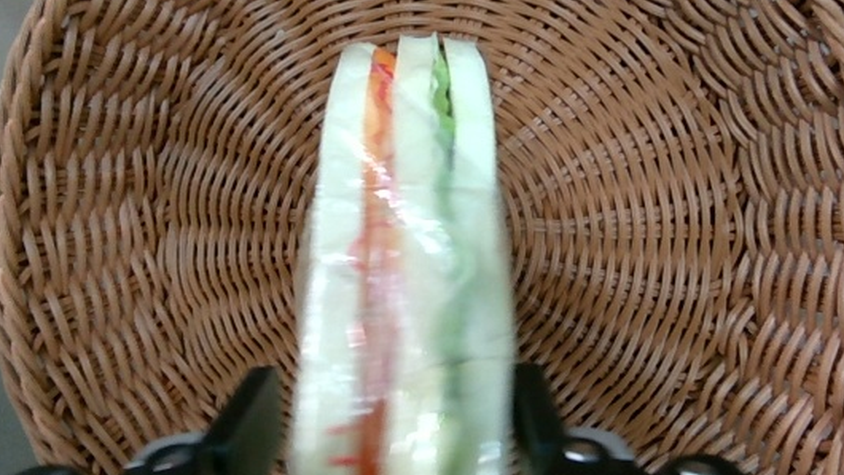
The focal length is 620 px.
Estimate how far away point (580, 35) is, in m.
0.215
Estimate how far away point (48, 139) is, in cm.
21.3
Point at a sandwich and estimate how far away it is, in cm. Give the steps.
Location: (406, 298)
Edge pixels: (303, 284), (510, 288)
Apparent span = √((510 - 303)² + (288 - 284)²) = 207 px
Actual span ≈ 5.2 cm
Distance = focal length × actual span / apparent span = 620 × 5.2 / 207 = 15.6 cm
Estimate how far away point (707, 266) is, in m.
0.213
